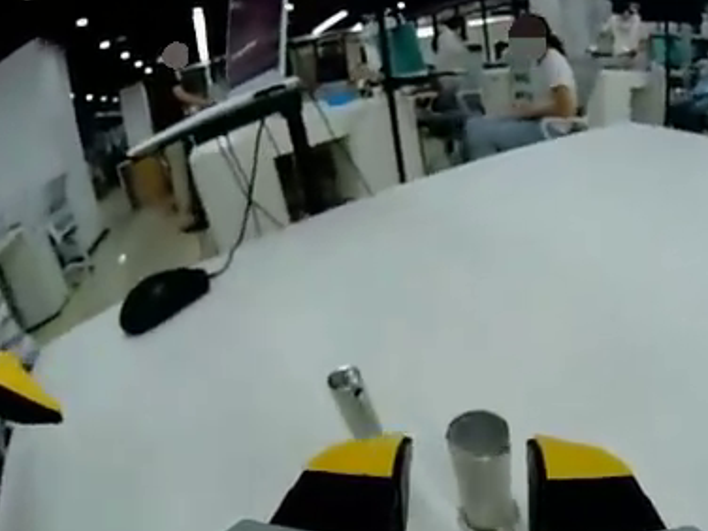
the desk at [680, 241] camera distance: 0.266 metres.
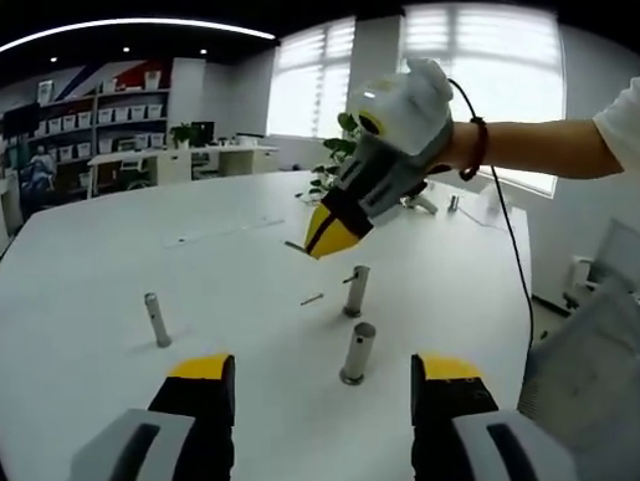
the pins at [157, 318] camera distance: 0.218 metres.
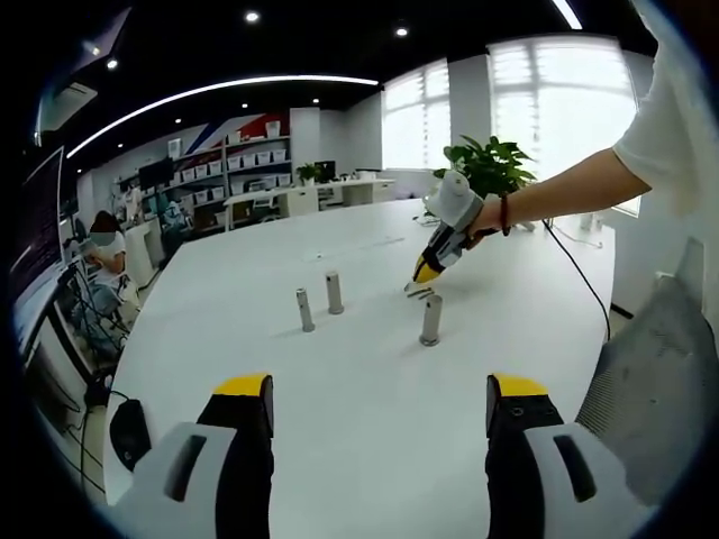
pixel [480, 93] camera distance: 2.028 metres.
